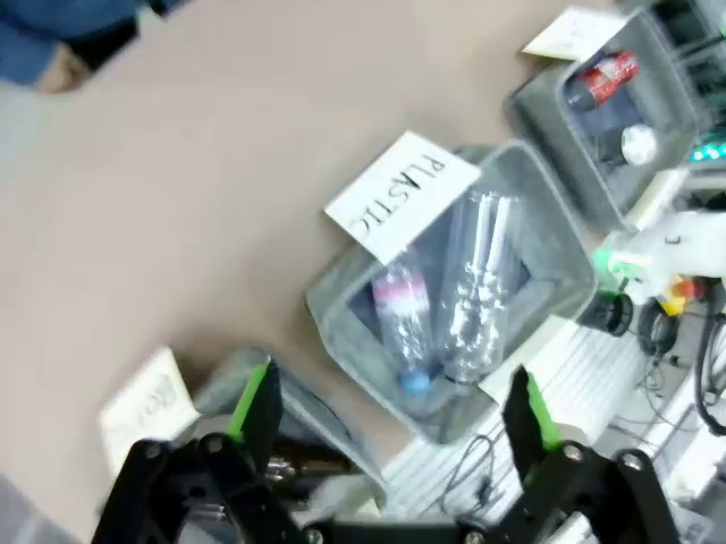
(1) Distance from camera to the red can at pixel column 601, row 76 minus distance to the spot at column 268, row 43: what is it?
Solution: The red can at pixel column 601, row 76 sits 67 mm further back.
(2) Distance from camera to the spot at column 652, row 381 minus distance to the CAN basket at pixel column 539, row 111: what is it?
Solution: The spot at column 652, row 381 sits 394 mm further back.
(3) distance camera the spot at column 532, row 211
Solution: Close to 463 mm.
